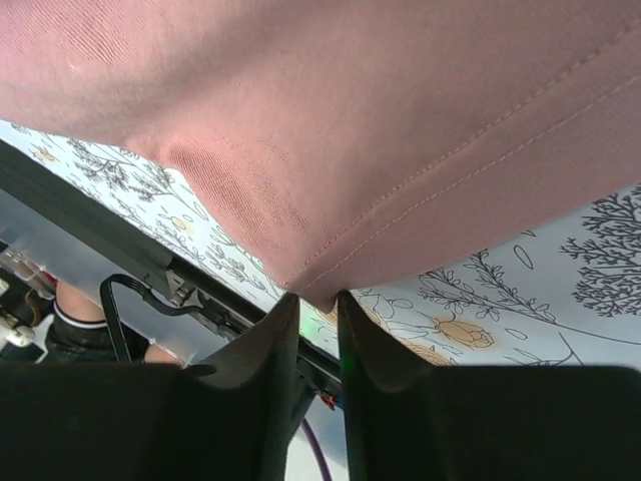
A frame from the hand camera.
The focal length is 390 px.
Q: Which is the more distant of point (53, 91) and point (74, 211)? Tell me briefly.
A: Of the pair point (53, 91) and point (74, 211), the one farther out is point (74, 211).
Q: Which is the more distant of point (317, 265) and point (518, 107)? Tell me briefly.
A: Of the pair point (317, 265) and point (518, 107), the one farther out is point (317, 265).
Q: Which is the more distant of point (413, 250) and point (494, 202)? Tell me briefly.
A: Of the pair point (413, 250) and point (494, 202), the one farther out is point (413, 250).
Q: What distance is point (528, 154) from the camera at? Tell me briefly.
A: The depth of point (528, 154) is 7.6 centimeters.
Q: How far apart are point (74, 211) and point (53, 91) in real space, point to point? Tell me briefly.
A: The Euclidean distance from point (74, 211) to point (53, 91) measures 23.2 centimeters.
